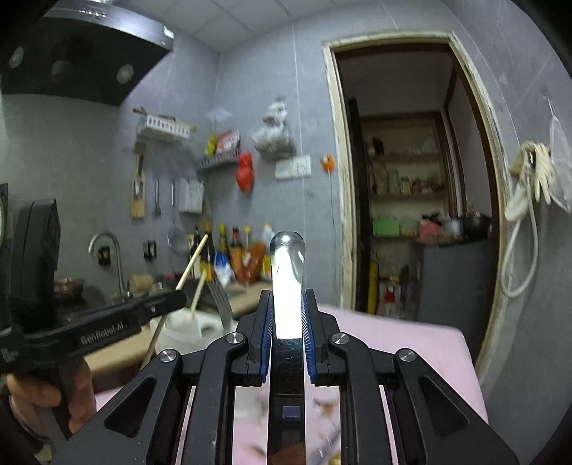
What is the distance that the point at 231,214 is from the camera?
1125mm

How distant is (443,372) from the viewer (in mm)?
235

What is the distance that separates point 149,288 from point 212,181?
683 mm

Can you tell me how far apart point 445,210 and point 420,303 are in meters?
1.17

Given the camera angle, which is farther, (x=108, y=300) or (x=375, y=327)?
(x=108, y=300)

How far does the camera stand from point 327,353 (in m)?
0.07

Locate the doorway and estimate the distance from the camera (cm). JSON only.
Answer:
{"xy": [410, 178], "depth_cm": 180.3}

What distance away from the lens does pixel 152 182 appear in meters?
0.88

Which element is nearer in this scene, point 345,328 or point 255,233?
point 345,328

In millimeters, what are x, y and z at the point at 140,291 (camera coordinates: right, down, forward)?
(-583, 213, 740)

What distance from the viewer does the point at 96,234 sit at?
20.35 inches

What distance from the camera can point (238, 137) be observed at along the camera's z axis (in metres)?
1.06

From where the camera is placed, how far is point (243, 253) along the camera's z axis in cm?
103.5

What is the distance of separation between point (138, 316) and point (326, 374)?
119 mm

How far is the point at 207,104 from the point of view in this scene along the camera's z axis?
1.13 metres

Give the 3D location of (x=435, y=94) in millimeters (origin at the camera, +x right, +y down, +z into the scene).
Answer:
(1424, -1351, 1349)

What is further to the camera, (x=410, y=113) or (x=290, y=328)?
(x=410, y=113)

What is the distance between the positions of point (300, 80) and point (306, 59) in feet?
0.51
